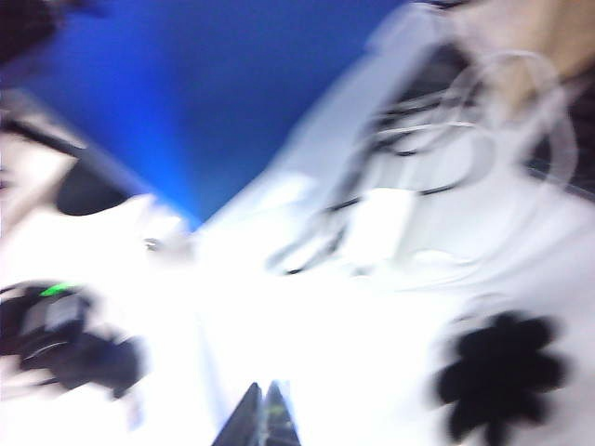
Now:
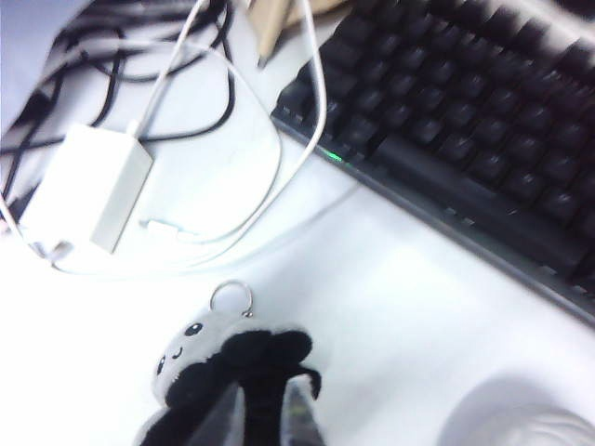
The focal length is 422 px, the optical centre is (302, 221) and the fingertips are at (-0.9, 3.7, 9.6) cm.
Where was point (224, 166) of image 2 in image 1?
[482, 207]
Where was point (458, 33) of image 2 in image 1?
out of view
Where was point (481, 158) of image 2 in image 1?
out of view
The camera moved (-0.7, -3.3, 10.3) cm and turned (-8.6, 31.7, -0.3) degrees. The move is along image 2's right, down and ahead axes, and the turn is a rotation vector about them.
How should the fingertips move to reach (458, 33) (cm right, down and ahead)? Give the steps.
Same point in image 1: out of view, so can't triangulate
Depth by eye: about 25.3 cm
Right of the camera = (x - centre x) * depth / focal length = (458 - 302) * 25.3 / 422 = 9.4 cm
Down from the camera = (y - centre y) * depth / focal length = (33 - 221) * 25.3 / 422 = -11.3 cm
From the fingertips = (right, down, depth) - fingertips = (9.4, -11.3, 25.3) - (-0.9, 3.7, 9.6) = (10.3, -15.0, 15.7) cm
If I closed now, would that point be between the fingertips? no
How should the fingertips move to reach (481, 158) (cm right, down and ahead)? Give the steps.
Same point in image 1: out of view, so can't triangulate
Depth by eye: about 22.5 cm
Right of the camera = (x - centre x) * depth / focal length = (481 - 302) * 22.5 / 422 = 9.5 cm
Down from the camera = (y - centre y) * depth / focal length = (158 - 221) * 22.5 / 422 = -3.4 cm
From the fingertips = (right, down, depth) - fingertips = (9.5, -3.4, 22.5) - (-0.9, 3.7, 9.6) = (10.4, -7.1, 12.9) cm
If I closed now, would that point be between the fingertips? no
